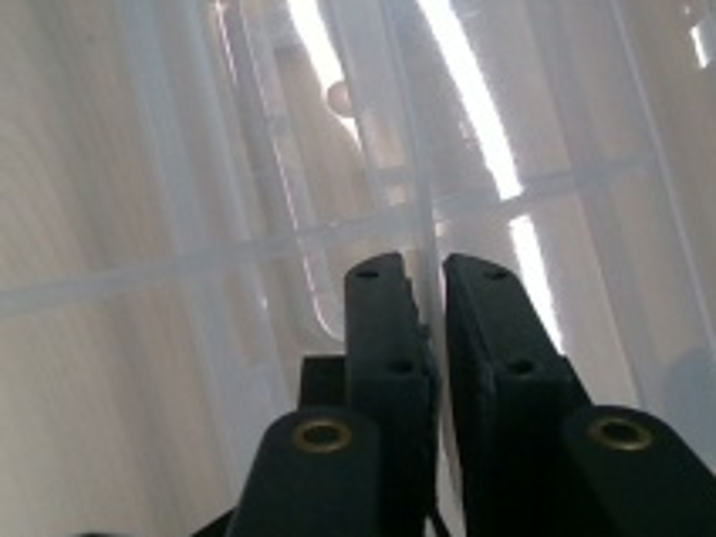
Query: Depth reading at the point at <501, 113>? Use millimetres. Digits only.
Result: 297
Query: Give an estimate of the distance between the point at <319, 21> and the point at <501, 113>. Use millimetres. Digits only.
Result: 81
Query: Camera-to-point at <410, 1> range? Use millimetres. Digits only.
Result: 289
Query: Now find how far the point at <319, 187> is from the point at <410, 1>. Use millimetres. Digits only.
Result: 86
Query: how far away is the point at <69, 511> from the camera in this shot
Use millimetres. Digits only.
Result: 234
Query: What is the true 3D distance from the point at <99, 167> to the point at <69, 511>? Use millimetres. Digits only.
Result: 114
